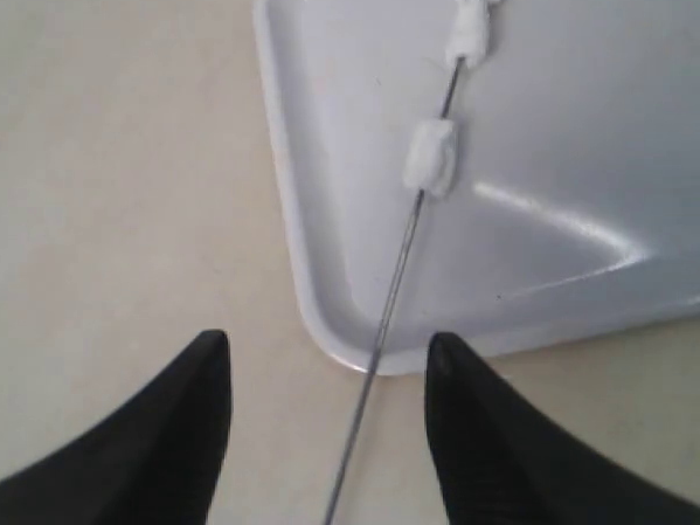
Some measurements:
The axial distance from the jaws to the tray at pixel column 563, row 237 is 8.5 centimetres.
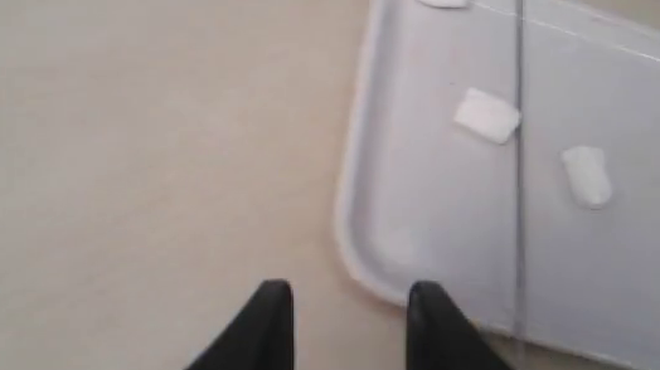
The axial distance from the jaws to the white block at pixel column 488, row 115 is 18.9 centimetres.
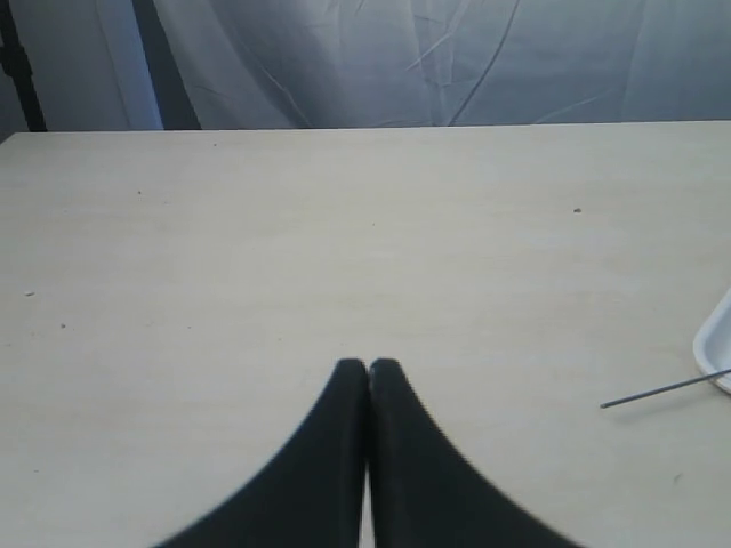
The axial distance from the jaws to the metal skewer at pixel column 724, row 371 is 18.3 centimetres.
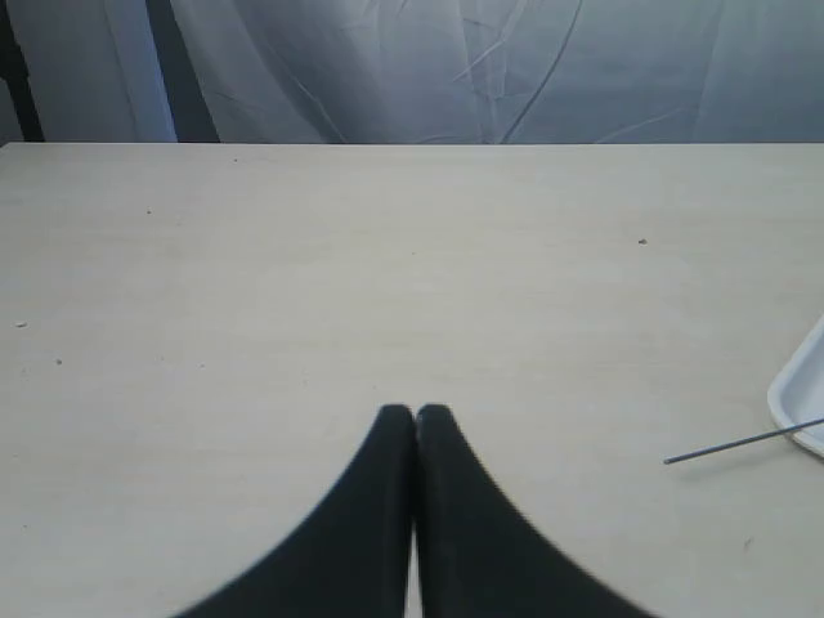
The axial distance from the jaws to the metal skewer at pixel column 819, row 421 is 18.8 centimetres.
